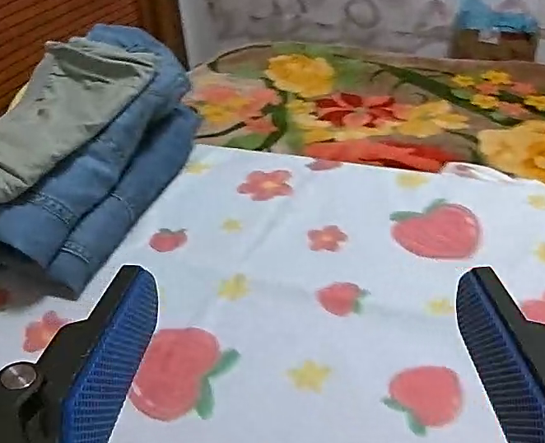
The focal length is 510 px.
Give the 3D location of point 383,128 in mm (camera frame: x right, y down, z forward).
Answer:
(236, -197, 1090)

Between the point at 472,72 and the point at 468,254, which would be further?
the point at 472,72

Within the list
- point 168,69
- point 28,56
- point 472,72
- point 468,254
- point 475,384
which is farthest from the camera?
point 472,72

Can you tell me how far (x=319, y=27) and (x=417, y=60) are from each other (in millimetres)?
861

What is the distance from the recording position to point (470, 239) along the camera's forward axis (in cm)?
42.4

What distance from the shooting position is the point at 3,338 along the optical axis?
38.1 centimetres

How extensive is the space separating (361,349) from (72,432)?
0.962 ft

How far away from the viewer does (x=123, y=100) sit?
1.604 feet

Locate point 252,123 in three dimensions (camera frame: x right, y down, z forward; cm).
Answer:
(-4.4, -21.2, 112.3)

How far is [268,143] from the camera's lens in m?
1.05

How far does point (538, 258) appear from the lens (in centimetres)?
39.3

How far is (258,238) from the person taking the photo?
1.507 ft

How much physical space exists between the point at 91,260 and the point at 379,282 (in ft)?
0.80

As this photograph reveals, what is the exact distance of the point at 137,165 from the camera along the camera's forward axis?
513mm

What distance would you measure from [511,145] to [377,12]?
1211 mm

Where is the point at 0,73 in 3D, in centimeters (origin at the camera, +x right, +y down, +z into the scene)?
(-55.1, -27.8, 92.0)

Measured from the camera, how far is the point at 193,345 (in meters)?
0.37

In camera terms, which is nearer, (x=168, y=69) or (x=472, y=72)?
(x=168, y=69)

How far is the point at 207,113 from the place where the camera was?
1167mm

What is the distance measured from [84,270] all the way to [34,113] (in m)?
0.16

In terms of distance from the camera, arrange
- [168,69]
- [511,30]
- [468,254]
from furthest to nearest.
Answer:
[511,30]
[168,69]
[468,254]

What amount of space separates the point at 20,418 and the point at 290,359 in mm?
288

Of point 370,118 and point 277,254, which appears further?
point 370,118
